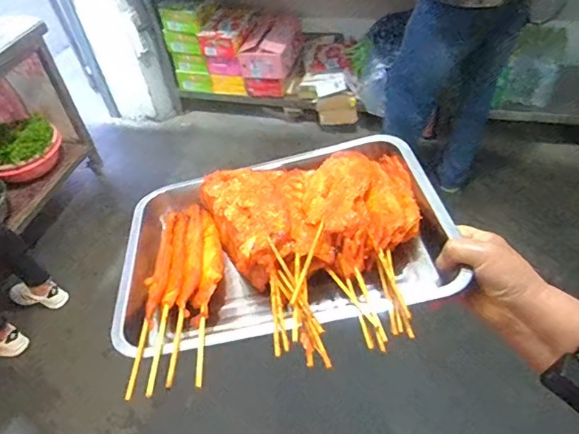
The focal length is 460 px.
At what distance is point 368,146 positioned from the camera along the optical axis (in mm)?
595

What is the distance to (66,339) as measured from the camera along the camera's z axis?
1.82 m

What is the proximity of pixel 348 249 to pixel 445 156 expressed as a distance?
1.80 meters

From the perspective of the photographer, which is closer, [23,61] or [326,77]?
[23,61]

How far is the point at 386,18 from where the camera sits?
2178mm

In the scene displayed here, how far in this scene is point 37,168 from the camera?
6.699 feet

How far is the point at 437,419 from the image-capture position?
4.312ft

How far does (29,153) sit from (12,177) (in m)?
0.14

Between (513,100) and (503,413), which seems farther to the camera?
(513,100)

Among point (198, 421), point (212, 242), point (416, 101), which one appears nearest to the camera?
point (212, 242)

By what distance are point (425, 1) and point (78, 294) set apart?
1799 millimetres

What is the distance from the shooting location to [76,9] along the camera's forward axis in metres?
2.37

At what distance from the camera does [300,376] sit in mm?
1428

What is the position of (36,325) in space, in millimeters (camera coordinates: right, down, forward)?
(-982, 420, 1773)

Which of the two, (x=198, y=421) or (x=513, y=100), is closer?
(x=198, y=421)

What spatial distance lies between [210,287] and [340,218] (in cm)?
14.8

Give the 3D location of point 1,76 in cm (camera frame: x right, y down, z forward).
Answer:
(-135.6, -66.1, 214.6)

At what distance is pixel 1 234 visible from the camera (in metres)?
1.67

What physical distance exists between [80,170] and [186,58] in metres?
0.85

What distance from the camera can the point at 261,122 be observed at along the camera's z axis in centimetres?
274.0

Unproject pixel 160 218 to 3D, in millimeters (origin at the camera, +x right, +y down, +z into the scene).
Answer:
(-168, 2, 594)

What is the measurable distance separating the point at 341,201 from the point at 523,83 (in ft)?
7.03

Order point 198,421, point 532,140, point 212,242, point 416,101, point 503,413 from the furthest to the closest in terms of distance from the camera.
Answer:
point 532,140 > point 416,101 > point 198,421 > point 503,413 > point 212,242
